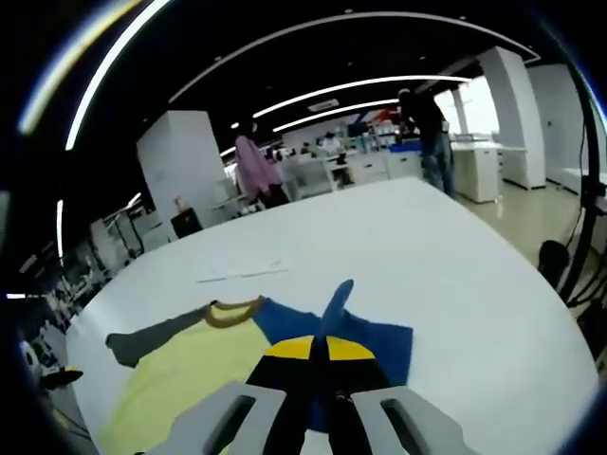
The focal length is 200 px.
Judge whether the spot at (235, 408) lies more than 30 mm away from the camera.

Yep

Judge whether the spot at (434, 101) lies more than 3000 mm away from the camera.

Nope

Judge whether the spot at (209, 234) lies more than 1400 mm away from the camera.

Nope

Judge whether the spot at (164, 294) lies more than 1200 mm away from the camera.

Nope

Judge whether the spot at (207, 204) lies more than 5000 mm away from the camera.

Nope

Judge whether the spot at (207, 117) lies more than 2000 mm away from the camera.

Yep

